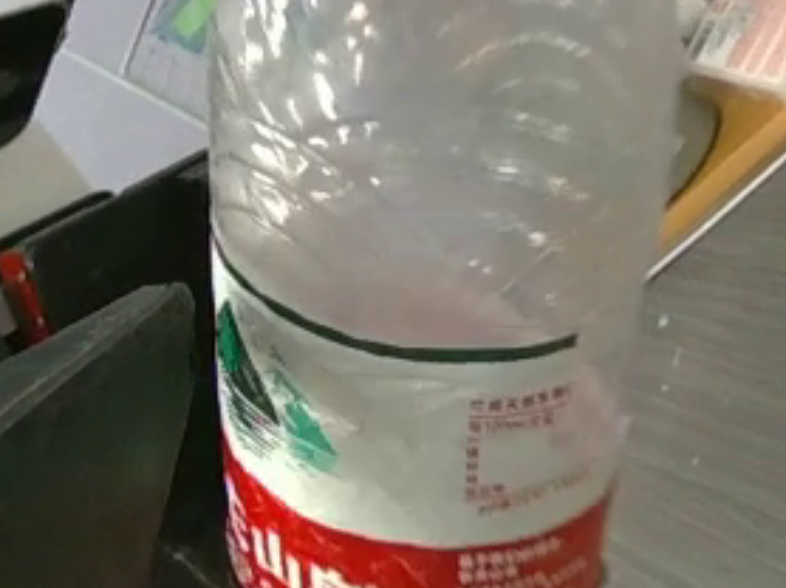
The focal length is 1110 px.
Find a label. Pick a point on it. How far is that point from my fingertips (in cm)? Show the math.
Where the fingertips would meet: pixel (495, 322), depth ≈ 14.9 cm
Label: pixel (419, 493), depth ≈ 15.0 cm
Ahead = object depth − fingertip depth = 15.0 − 14.9 = 0.1 cm
Right of the fingertips ≈ -1.0 cm
Down from the fingertips ≈ 2.3 cm
Straight-line distance = √(ahead² + right² + down²) = √(0.1² + (-1.0)² + 2.3²) = 2.5 cm
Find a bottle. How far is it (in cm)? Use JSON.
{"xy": [445, 55], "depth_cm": 12.2}
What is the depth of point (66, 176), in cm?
23.0
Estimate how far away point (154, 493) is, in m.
0.14
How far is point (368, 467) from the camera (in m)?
0.15
